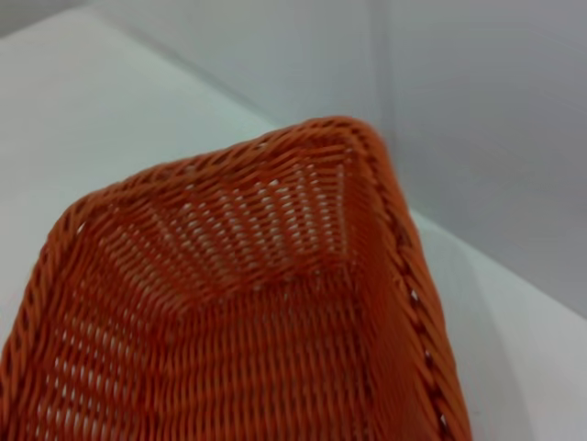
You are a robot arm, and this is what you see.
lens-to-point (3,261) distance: 450 millimeters
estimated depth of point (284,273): 421 millimeters
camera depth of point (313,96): 467 millimeters
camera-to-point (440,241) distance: 434 millimeters
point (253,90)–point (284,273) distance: 213 millimeters
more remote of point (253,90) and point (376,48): point (253,90)
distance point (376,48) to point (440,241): 157 millimeters
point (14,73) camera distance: 661 millimeters
